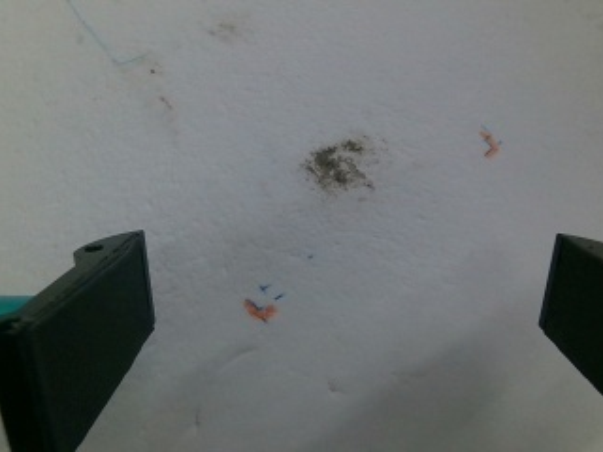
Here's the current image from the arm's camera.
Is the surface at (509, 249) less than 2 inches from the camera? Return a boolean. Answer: false
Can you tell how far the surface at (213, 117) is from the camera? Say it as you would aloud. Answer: six inches
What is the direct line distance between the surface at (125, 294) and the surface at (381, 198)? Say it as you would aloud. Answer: three inches
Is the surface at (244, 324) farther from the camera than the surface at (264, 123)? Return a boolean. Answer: false
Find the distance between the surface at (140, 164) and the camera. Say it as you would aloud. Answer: five inches
